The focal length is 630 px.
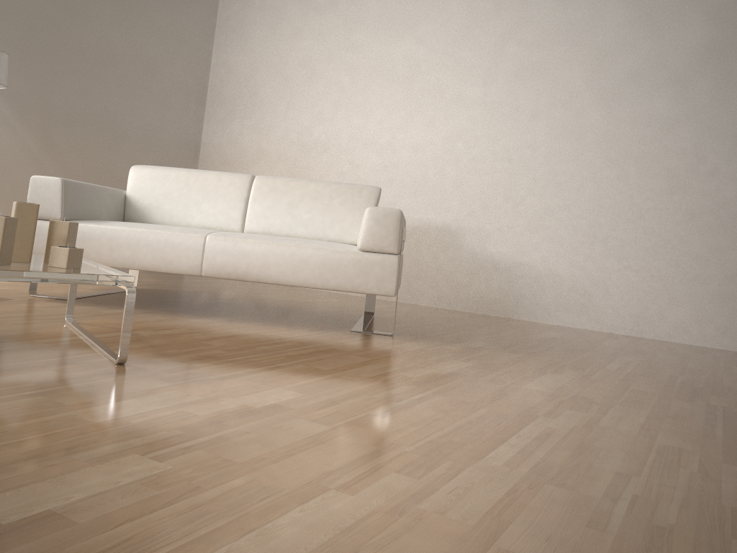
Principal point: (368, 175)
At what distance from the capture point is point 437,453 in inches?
50.5

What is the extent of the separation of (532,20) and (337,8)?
170 cm

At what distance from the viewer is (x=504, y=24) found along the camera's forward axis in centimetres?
460

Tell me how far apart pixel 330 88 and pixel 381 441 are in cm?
416

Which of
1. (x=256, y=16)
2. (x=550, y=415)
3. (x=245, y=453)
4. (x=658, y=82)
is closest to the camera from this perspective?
(x=245, y=453)

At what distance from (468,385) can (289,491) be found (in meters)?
1.06

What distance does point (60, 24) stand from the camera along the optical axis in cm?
464

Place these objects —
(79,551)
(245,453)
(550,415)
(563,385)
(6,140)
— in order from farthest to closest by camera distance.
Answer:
(6,140) → (563,385) → (550,415) → (245,453) → (79,551)

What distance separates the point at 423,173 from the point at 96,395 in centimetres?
349

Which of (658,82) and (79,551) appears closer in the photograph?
(79,551)

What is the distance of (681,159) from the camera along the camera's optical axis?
3900 millimetres

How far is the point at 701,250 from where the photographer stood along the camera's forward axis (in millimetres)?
3779

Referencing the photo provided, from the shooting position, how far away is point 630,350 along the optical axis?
321 cm

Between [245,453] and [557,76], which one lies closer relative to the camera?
[245,453]

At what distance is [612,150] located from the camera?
4107 mm

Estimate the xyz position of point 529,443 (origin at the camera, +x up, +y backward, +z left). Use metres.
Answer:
(-0.60, -1.42, -0.36)

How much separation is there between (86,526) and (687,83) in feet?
13.3

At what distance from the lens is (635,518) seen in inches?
41.4

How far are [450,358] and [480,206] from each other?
85.5 inches

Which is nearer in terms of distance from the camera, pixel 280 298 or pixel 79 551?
pixel 79 551

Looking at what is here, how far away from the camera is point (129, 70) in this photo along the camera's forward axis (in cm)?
519

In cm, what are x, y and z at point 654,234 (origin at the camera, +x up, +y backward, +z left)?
(-36, -391, -178)

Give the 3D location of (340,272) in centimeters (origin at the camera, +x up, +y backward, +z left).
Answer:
(-43, -280, 13)
